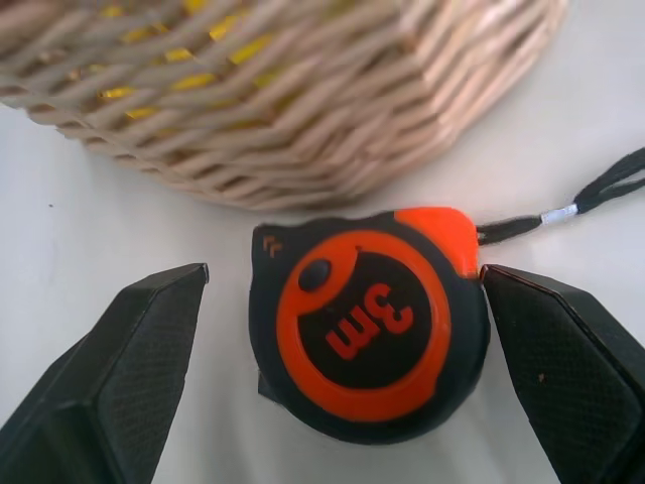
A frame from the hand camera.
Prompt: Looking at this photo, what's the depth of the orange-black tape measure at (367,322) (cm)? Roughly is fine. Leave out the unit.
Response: 9

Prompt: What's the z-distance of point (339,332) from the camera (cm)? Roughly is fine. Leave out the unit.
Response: 9

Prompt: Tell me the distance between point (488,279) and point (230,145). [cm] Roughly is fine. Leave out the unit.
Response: 7

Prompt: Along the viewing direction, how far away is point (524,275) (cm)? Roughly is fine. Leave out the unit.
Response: 8

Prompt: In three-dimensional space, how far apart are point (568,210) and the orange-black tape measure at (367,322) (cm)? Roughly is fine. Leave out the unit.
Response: 6

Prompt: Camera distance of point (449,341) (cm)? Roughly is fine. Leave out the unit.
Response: 9

